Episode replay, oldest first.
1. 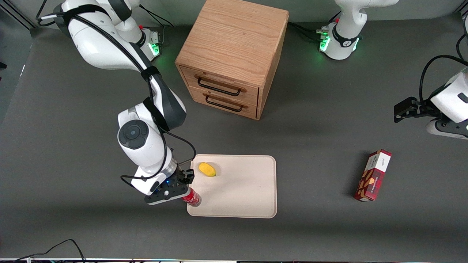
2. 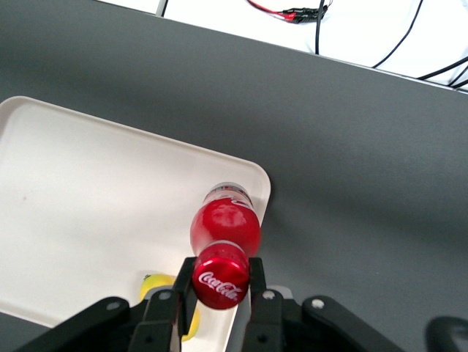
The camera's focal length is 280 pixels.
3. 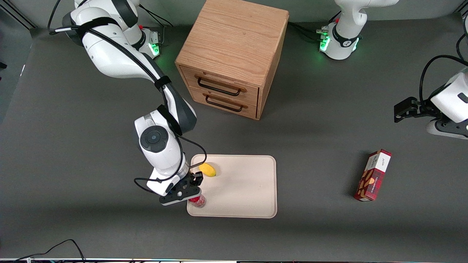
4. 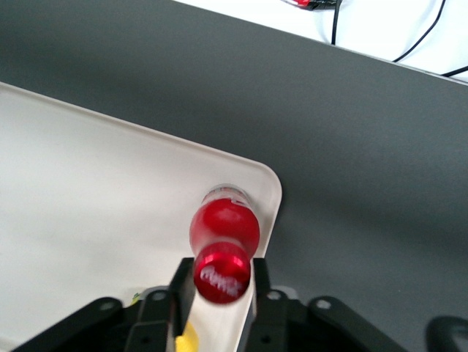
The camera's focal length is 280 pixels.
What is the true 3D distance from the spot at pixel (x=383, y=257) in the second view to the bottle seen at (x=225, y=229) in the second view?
284 mm.
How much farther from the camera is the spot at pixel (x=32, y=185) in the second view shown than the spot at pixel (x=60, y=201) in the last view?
55 mm.
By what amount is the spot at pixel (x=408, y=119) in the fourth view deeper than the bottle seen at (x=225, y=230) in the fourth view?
173 mm.
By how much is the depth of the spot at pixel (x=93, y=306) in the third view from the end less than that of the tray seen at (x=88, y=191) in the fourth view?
217 mm.
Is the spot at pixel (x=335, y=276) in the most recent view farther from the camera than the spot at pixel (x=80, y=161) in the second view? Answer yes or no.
No.
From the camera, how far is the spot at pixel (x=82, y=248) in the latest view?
312 mm.
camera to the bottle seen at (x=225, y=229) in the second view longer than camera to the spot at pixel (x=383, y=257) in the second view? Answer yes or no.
No.
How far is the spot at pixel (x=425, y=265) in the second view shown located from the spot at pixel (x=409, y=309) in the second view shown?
58 mm.
